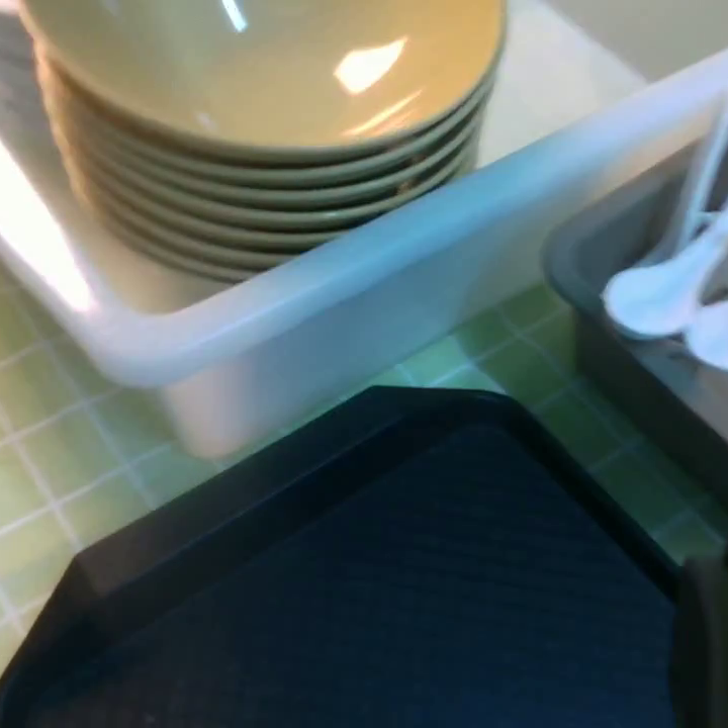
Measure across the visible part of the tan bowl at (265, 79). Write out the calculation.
Actual span ≈ 17.7 cm
Edge pixels: (75, 80), (479, 80)
Span in pixels = 479 - 75 = 404 px
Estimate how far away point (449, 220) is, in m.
0.424
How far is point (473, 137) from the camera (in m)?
0.459
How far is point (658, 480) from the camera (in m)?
0.513
